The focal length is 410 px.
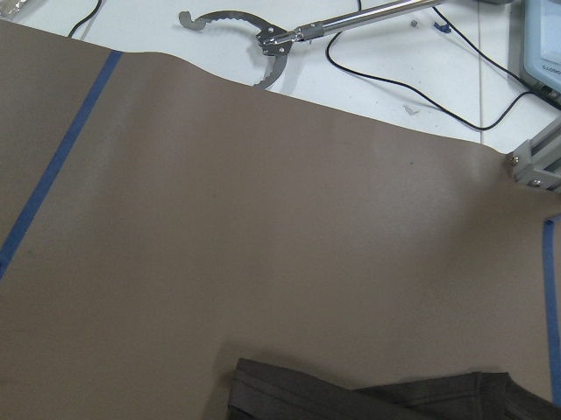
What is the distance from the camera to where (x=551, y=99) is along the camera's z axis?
564mm

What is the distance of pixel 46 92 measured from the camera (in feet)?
1.097

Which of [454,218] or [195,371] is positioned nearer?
[195,371]

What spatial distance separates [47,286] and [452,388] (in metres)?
0.283

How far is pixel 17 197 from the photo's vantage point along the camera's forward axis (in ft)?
0.963

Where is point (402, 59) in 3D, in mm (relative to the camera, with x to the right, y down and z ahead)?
(169, -213, 564)

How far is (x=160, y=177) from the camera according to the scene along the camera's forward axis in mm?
317

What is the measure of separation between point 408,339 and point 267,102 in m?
0.227

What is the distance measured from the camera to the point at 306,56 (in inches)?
21.19

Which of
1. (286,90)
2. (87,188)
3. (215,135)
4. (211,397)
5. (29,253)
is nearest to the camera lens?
(211,397)

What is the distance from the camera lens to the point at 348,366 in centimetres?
27.8

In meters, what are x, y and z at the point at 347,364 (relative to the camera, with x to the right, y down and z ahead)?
(0.045, 0.104, 0.279)

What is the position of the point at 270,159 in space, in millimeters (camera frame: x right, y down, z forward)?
(-9, -44, 339)

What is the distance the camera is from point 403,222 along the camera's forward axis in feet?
1.090

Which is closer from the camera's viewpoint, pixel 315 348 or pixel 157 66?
pixel 315 348

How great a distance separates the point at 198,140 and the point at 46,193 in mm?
120

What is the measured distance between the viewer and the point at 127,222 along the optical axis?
0.976 ft

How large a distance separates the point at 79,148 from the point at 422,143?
0.289 meters

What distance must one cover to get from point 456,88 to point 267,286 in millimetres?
424

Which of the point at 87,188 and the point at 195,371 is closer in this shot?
the point at 195,371

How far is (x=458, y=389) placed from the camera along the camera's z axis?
0.281m

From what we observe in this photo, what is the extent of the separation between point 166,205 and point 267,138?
0.335 ft

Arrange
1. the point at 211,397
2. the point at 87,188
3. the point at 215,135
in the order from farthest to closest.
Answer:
the point at 215,135 > the point at 87,188 > the point at 211,397
